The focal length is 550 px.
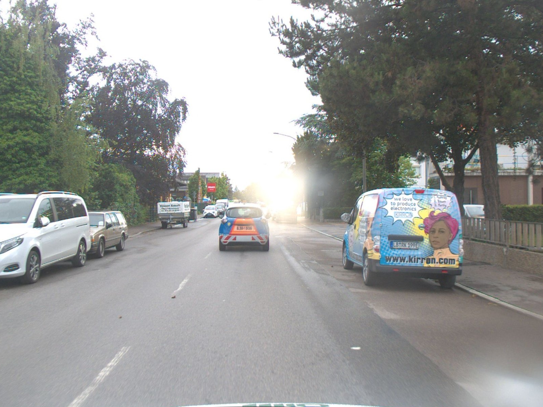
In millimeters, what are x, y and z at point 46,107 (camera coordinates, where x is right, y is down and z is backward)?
(-8829, -3603, -21239)

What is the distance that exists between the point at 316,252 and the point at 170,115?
31.2m

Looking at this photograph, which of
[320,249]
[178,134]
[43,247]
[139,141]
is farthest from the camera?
[178,134]

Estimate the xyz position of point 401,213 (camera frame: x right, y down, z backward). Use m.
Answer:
(2.40, 0.17, -10.21)

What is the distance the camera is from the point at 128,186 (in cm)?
3676

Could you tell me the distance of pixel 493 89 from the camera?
42.5 feet

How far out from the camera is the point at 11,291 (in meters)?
10.1

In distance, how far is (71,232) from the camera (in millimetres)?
13644

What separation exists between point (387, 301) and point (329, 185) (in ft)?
129

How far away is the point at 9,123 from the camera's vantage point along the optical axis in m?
20.8

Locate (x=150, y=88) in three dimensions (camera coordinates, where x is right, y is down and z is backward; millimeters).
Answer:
(-9789, -8882, -43911)

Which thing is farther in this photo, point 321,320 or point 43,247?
point 43,247

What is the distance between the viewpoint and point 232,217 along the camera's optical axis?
696 inches

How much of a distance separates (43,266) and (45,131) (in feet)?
36.2

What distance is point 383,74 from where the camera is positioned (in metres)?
13.7

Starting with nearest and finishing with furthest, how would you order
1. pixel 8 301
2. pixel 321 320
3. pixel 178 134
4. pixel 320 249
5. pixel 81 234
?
1. pixel 321 320
2. pixel 8 301
3. pixel 81 234
4. pixel 320 249
5. pixel 178 134

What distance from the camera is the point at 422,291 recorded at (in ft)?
32.7

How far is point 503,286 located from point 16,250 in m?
9.39

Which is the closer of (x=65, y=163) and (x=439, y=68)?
(x=439, y=68)

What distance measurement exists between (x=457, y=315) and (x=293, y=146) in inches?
1936

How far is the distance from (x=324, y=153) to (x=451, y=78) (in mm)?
40818

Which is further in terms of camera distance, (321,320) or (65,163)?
(65,163)

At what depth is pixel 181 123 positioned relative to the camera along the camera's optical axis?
4584cm
